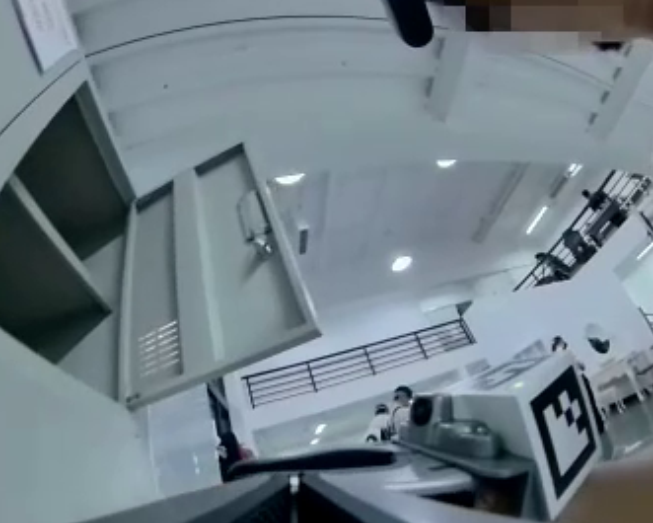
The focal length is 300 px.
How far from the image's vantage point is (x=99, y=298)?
0.385 metres

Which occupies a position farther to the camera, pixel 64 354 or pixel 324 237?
pixel 324 237

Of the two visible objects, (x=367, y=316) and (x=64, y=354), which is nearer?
(x=64, y=354)

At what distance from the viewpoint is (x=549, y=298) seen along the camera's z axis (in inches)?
200.90

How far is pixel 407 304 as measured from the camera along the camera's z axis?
7227 mm

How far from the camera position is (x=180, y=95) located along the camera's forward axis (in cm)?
131.2

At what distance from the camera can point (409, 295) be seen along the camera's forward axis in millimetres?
7326

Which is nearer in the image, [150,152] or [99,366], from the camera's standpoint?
[99,366]

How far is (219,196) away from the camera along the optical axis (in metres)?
0.476

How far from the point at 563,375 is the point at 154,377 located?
37.3 centimetres

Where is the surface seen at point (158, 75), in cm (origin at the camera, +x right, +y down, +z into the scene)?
(-73.3, -89.8, 121.1)

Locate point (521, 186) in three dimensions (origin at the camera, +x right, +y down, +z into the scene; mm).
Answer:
(3920, -1644, 5708)

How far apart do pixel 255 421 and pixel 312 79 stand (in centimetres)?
552.4

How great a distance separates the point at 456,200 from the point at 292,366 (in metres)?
4.587

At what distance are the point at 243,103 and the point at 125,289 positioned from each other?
1364mm

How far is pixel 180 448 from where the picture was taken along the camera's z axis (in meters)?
0.447

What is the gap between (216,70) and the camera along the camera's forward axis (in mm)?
1301

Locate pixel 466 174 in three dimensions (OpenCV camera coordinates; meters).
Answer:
(2.479, -1.603, 5.255)

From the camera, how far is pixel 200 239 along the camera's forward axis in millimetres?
402

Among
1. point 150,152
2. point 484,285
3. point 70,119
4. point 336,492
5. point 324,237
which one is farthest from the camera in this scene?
point 484,285

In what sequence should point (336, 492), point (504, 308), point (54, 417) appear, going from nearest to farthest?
1. point (336, 492)
2. point (54, 417)
3. point (504, 308)

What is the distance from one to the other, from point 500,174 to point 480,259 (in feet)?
7.564

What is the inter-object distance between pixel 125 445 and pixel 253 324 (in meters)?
0.196
